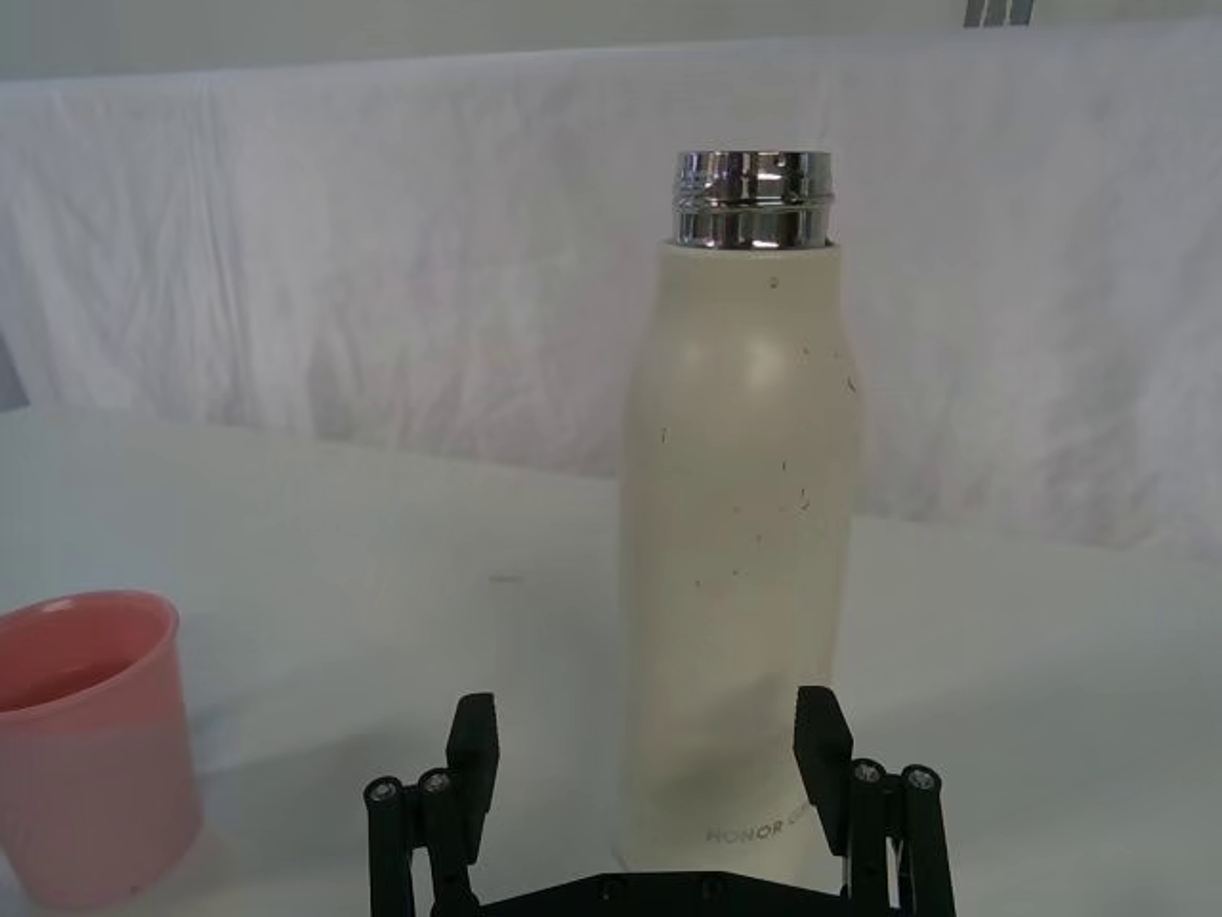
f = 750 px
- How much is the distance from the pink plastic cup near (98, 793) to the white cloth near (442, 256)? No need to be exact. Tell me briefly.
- approx 490 millimeters
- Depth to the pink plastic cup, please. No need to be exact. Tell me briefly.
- It's about 224 millimeters away.
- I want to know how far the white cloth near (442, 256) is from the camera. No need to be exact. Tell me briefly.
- 629 millimeters from the camera.
